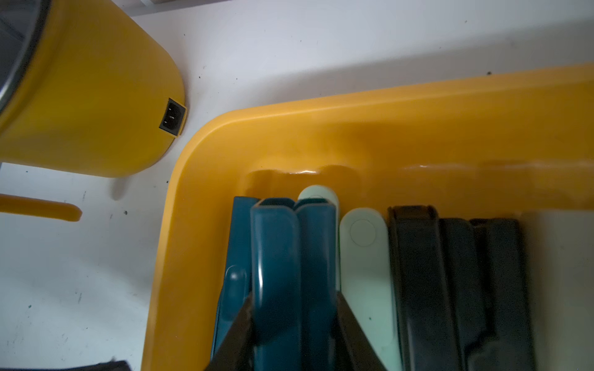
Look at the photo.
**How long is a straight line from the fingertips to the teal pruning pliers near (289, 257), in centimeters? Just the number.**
3.8

